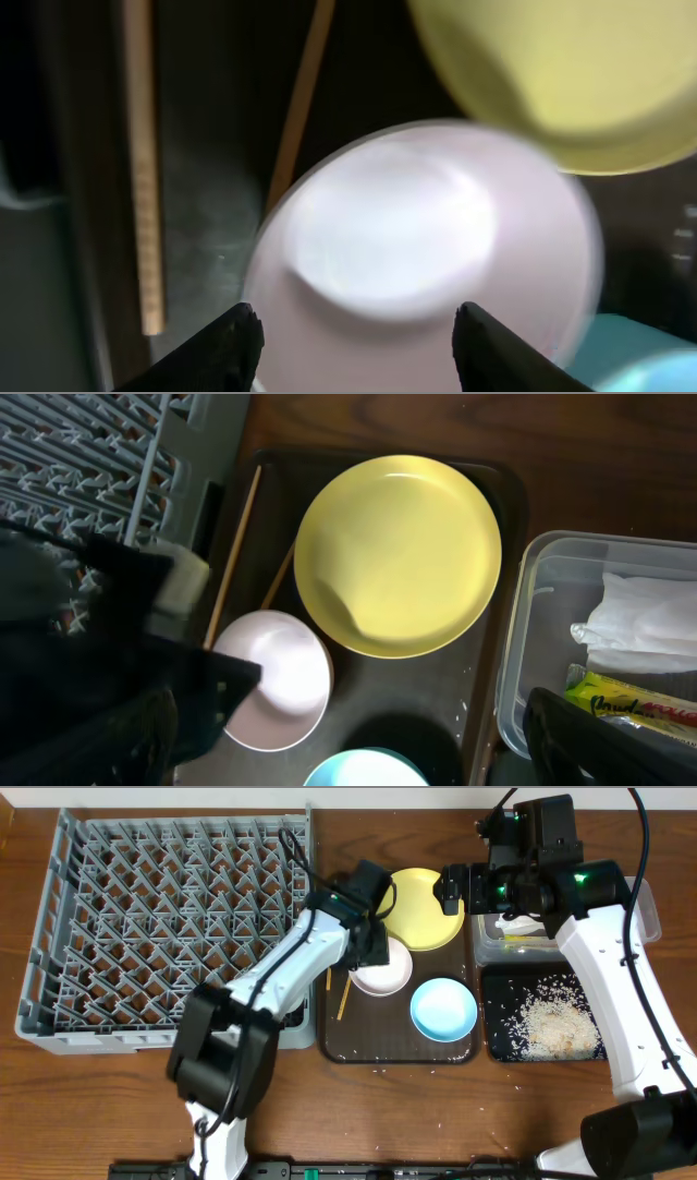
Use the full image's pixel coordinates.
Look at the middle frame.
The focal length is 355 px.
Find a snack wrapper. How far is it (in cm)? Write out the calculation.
Pixel: (626, 693)
Opposite edges: (628, 720), (639, 686)
Apparent span = sqrt((639 - 628)^2 + (720 - 686)^2) = 36 px
Physical span: about 2.5 cm
Depth = focal length * physical span / apparent span = 355 * 2.5 / 36 = 24.7 cm
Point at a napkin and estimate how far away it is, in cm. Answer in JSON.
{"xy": [637, 616], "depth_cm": 24.8}
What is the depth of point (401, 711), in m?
0.315
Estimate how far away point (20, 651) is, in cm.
13.6
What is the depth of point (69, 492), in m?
0.436
